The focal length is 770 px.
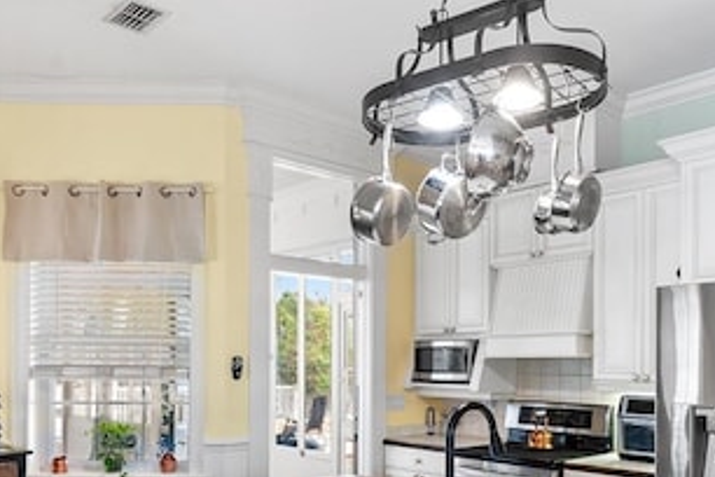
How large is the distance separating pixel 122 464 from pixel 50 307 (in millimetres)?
965

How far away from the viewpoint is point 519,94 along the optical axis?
2092 millimetres

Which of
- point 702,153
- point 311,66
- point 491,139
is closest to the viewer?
point 491,139

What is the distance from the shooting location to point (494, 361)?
4.77m

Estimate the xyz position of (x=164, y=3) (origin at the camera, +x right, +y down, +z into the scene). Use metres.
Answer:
(-0.81, -0.98, 3.50)

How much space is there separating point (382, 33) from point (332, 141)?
1.24m

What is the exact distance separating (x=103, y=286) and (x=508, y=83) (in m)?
3.04

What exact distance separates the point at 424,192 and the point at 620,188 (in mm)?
2062

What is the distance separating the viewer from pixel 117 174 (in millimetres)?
4447

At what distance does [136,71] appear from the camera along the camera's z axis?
4.29 metres

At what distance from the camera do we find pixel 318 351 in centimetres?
568

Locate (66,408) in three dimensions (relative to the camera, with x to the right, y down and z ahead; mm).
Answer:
(-1642, 969, 4359)

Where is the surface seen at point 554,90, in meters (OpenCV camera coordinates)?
(0.62, -0.45, 2.43)

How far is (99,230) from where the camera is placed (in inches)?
171

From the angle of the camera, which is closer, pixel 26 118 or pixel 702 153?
pixel 702 153

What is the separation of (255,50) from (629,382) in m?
2.54

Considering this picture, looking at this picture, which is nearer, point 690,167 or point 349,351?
point 690,167

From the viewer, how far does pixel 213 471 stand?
4.17m

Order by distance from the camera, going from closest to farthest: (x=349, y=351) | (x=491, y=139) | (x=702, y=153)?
(x=491, y=139) → (x=702, y=153) → (x=349, y=351)

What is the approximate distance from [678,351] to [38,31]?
3.25 metres

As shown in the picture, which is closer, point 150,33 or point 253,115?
point 150,33

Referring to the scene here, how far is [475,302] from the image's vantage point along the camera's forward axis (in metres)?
4.81

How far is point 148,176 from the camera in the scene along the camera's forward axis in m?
4.45
